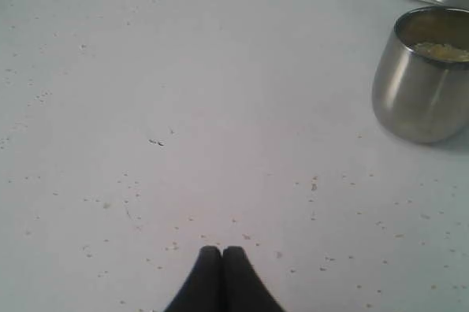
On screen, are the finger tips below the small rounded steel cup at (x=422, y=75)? Yes.
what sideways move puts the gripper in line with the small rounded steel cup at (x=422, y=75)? Should be 12.6 cm to the right.
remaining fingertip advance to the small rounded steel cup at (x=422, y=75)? Approx. 14.8 cm.
